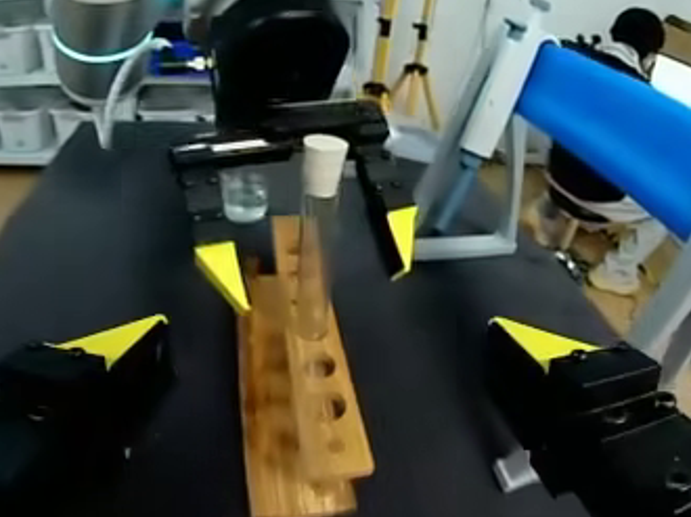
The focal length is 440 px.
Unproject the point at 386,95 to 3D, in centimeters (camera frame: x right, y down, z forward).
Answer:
(18.3, -70.9, 183.6)

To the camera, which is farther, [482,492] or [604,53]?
[604,53]

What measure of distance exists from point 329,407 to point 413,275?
0.260 m

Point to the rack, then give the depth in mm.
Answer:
[302, 394], 248 mm

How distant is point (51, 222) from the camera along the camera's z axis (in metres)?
0.455

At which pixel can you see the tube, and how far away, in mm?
(319, 229), 230 mm

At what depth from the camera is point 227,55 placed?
0.202 m

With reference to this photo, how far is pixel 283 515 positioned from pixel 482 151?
0.316m

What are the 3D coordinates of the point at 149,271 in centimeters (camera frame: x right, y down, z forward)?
(-20.2, 1.9, 42.9)

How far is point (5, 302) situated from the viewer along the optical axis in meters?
0.345

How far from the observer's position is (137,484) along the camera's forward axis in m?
0.255

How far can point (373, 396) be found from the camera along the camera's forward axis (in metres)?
0.351

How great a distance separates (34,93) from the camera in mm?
1820

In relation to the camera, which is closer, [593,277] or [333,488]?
[333,488]

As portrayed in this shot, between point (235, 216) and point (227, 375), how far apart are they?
22.6 cm

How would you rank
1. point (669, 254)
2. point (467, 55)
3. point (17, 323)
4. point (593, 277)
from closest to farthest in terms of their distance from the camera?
point (17, 323)
point (593, 277)
point (669, 254)
point (467, 55)

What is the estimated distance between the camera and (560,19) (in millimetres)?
2390

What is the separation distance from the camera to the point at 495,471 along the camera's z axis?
0.297 metres

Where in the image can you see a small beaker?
(243,195)

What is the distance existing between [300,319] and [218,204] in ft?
0.306
